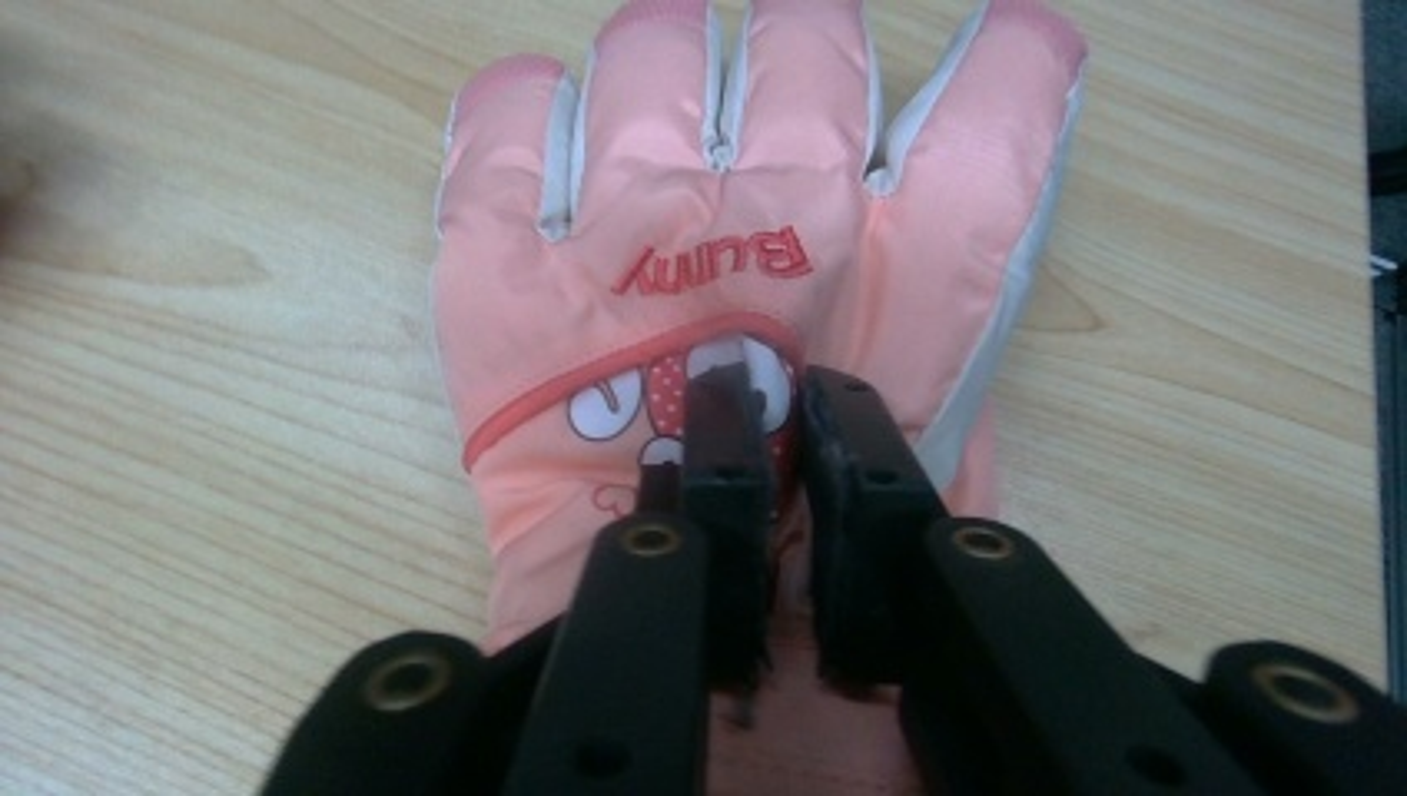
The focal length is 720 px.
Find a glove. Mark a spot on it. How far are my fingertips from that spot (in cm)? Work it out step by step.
Where the fingertips would meet: at (759, 439), depth ≈ 11.2 cm
Glove: at (695, 223), depth ≈ 10.6 cm
Forward = object depth - fingertip depth = 10.6 - 11.2 = -0.6 cm
Right of the fingertips ≈ -1.0 cm
Down from the fingertips ≈ -3.2 cm
Total distance = √(forward² + right² + down²) = √((-0.6)² + (-1.0)² + (-3.2)²) = 3.4 cm
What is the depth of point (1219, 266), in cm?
16.7
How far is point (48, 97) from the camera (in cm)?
15.3
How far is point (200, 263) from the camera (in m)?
0.140
